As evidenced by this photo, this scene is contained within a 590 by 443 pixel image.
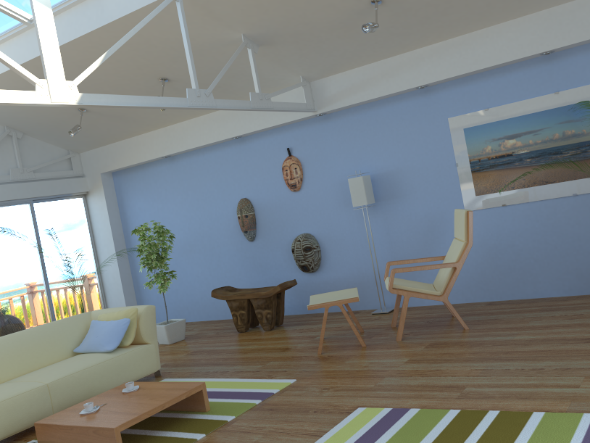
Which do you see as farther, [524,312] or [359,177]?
[359,177]

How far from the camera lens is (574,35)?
17.7 feet

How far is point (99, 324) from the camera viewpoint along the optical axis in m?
5.79

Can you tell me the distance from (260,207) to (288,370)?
2907 mm

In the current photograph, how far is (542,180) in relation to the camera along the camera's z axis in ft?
19.3

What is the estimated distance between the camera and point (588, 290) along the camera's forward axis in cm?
579

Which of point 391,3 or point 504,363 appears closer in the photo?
point 504,363

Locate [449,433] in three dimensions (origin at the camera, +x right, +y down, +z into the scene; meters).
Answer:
(0.79, 1.08, 3.29)

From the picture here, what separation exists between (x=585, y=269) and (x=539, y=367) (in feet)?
6.85

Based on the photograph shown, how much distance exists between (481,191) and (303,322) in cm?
239

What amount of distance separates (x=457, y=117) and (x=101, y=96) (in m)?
3.41

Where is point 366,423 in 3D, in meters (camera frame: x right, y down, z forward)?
(0.40, 1.14, 3.65)

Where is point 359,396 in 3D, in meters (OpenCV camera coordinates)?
(0.42, 1.13, 4.19)

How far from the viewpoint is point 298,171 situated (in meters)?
7.32

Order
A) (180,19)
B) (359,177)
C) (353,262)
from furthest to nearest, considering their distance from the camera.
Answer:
(353,262) → (359,177) → (180,19)

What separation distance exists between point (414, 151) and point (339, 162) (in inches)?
34.9

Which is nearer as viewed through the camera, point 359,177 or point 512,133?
point 512,133

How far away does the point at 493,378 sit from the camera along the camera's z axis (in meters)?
4.03

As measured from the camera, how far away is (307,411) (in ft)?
13.4

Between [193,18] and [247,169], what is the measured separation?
7.65 feet

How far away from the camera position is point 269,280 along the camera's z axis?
779cm

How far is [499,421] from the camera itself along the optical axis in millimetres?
3309

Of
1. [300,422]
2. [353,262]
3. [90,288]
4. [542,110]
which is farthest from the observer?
[90,288]
